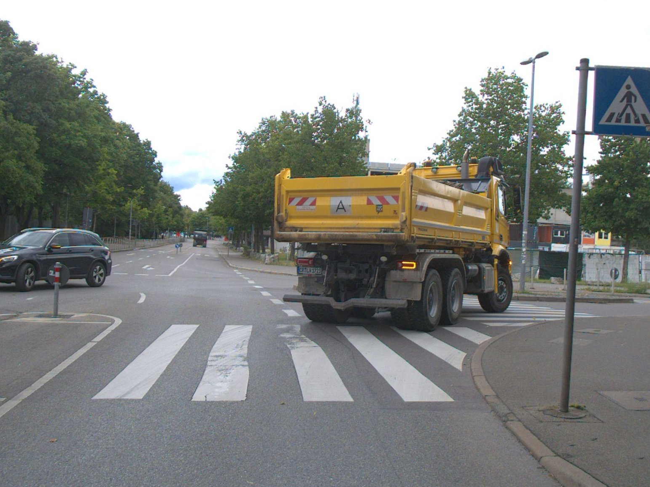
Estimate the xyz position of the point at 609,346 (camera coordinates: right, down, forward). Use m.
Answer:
(4.18, 1.44, 10.12)

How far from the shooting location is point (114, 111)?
58888 mm

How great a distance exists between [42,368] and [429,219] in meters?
6.62

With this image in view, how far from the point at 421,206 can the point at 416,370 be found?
3.72 meters

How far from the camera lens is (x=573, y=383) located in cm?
733

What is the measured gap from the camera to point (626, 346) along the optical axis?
32.9 feet

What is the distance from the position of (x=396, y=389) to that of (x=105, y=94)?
181 feet

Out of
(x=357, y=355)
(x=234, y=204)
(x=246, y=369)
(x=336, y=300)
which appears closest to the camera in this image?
(x=246, y=369)

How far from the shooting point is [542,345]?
401 inches

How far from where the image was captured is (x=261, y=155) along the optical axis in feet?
193

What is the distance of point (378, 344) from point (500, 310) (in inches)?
267

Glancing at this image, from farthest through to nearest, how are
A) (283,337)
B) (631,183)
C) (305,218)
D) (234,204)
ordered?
(234,204) → (631,183) → (305,218) → (283,337)

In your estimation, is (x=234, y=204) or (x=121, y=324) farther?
(x=234, y=204)

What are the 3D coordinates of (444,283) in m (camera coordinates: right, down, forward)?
(2.22, 0.71, 12.77)

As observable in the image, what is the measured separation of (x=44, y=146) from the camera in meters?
51.4

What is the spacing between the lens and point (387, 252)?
1166 cm

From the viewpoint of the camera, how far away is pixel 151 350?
933 centimetres

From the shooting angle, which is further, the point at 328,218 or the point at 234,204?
the point at 234,204

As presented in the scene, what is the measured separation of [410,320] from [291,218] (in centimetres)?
268

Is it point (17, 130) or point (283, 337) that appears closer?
point (283, 337)

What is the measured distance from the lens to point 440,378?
7835 millimetres

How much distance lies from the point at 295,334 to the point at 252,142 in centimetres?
5132

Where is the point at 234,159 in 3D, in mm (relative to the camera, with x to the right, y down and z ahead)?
(-7845, -6978, 59062)
